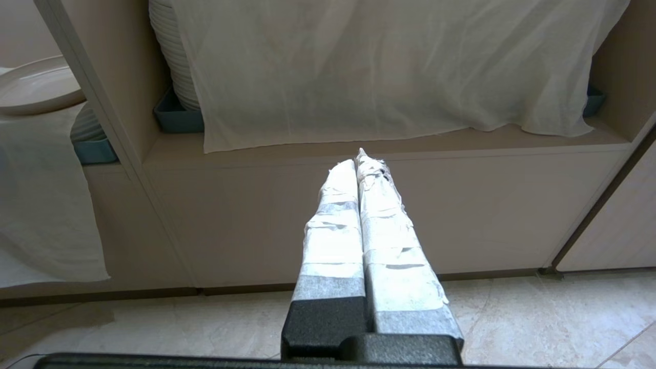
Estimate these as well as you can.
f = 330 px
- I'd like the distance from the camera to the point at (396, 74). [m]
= 0.525
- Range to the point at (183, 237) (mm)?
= 631
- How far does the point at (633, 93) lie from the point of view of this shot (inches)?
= 21.0
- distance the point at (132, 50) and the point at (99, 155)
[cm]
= 17.1
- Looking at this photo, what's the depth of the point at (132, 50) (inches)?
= 19.7
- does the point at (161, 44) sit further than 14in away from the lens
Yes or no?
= Yes.
